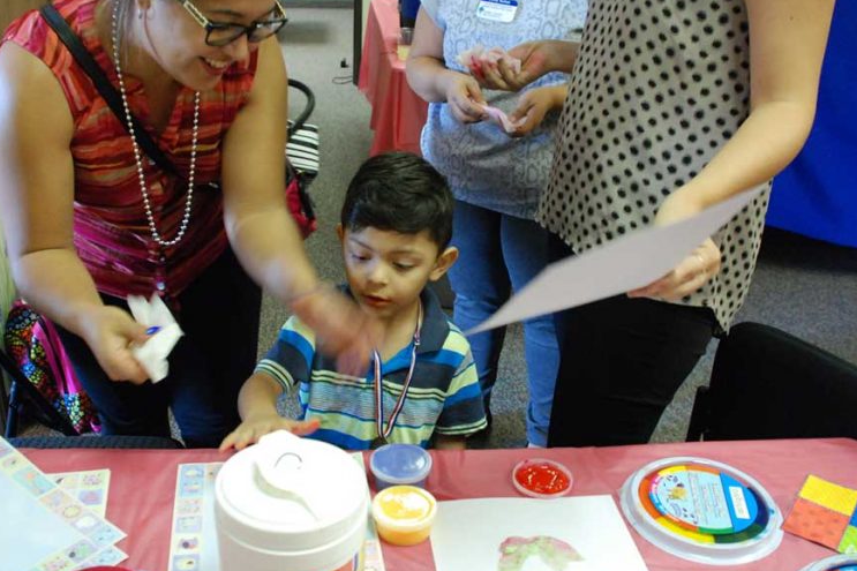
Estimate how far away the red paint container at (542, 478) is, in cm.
100.3
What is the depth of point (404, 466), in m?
0.998
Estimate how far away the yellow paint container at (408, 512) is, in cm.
90.8
